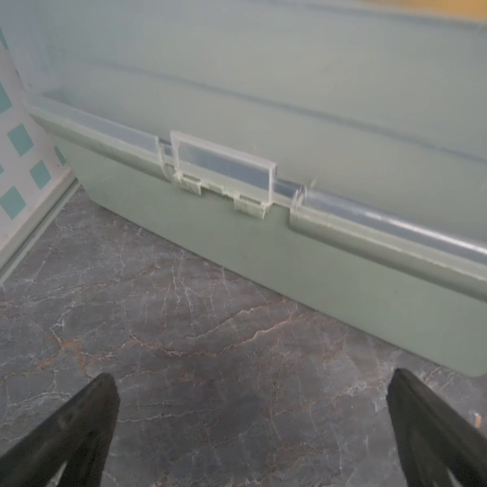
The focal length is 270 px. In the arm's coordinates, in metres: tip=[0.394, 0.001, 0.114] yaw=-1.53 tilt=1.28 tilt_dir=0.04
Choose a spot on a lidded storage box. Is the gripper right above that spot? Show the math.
Lidded storage box: at (363, 273)
Spot straight below the gripper: (246, 456)
Offset right in the picture ≈ 0.070 m
Offset up in the picture ≈ 0.073 m
Picture right, in the arm's axes = (cos(yaw), sin(yaw)) = (cos(-1.53), sin(-1.53)) = (0.041, -0.999)
Picture up, in the arm's axes = (-sin(yaw), cos(yaw)) = (0.999, 0.041)
Move = offset right * picture right + offset up * picture up = 0.070 * (0.041, -0.999) + 0.073 * (0.999, 0.041) = (0.076, -0.067) m
New position = tip + move = (0.394, 0.001) + (0.076, -0.067) = (0.470, -0.066) m
Length of the move = sqrt(0.076^2 + (-0.067)^2) = 0.101 m
Lined up (within 0.02 m)? 0.101 >= 0.02, so no
